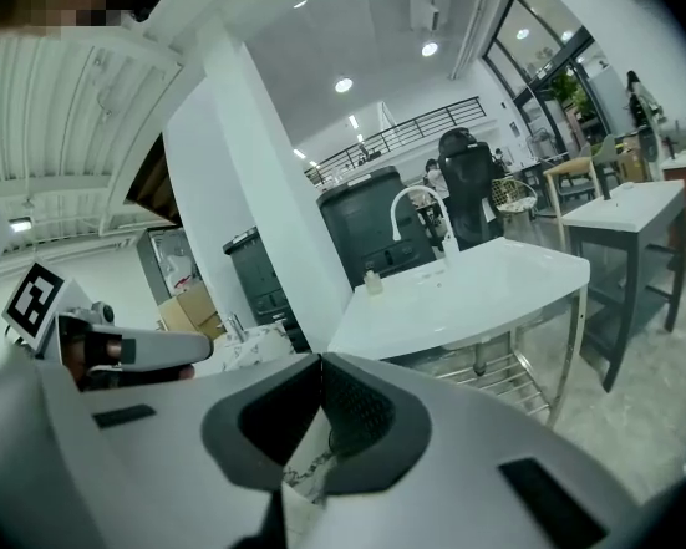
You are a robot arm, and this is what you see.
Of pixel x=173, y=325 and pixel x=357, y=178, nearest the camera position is pixel x=357, y=178.
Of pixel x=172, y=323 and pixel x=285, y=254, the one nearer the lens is pixel x=285, y=254.
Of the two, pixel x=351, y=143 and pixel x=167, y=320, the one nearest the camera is pixel x=167, y=320.
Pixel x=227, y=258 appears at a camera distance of 136 centimeters.
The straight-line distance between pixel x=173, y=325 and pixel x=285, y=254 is 131 centimeters.
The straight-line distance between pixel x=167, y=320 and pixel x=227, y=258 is 76 centimeters.
